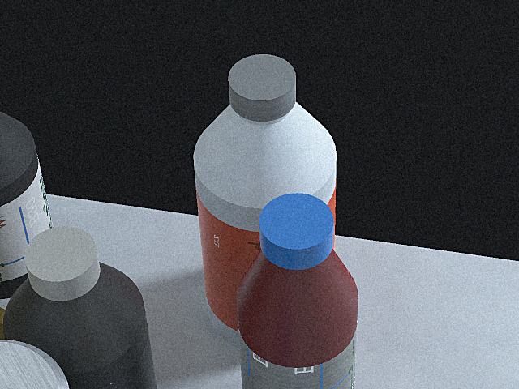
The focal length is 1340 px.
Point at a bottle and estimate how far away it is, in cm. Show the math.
Pixel: (297, 302)
Edges: (238, 290), (357, 290)
Size in pixels = 357 - 238 = 119 px
Physical size ≈ 5.1 cm
Depth = focal length * physical size / size in pixels = 1340 * 5.1 / 119 = 57.4 cm
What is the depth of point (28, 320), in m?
0.568
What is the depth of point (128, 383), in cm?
59.1
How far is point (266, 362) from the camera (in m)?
0.573
